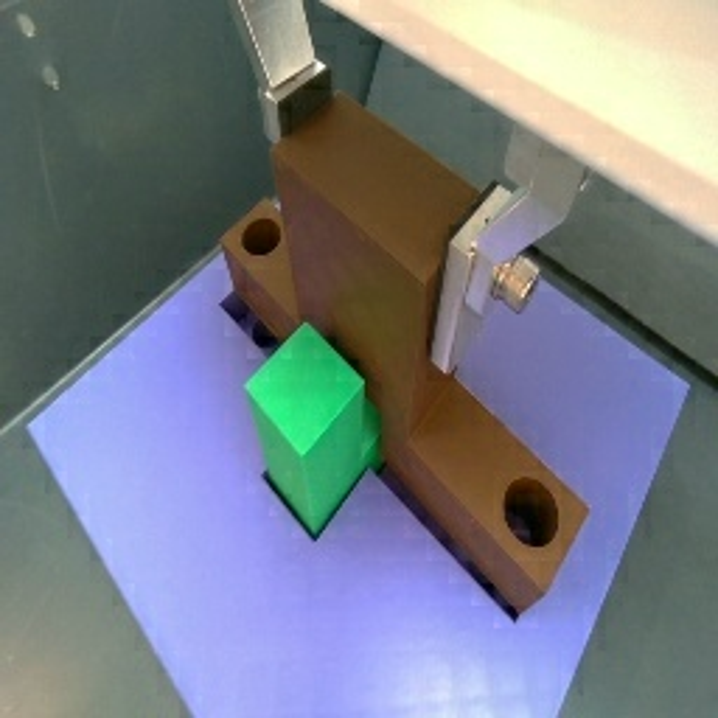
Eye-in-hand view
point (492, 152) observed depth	33.7 centimetres
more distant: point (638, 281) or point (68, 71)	Point (638, 281)
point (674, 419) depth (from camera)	20.7 centimetres
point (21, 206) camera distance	24.3 centimetres
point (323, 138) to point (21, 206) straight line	20.7 centimetres
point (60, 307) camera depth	27.0 centimetres
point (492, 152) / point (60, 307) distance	31.3 centimetres
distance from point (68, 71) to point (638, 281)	36.5 centimetres
